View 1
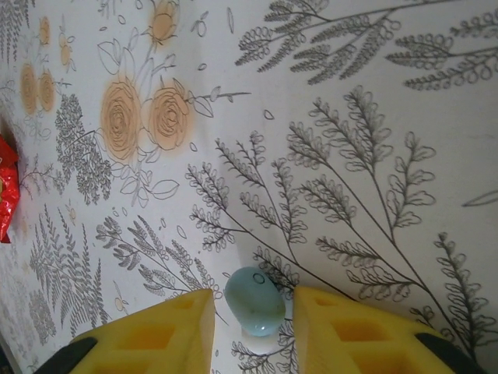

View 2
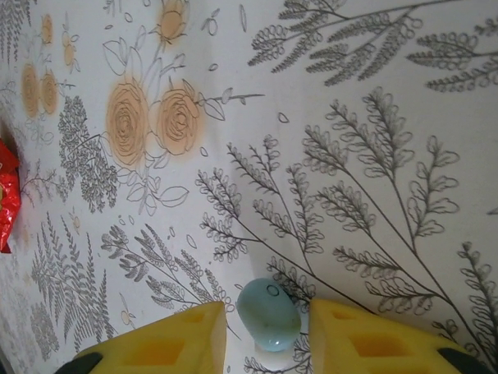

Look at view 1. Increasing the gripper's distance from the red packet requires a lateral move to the right.
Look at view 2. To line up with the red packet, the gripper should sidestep left.
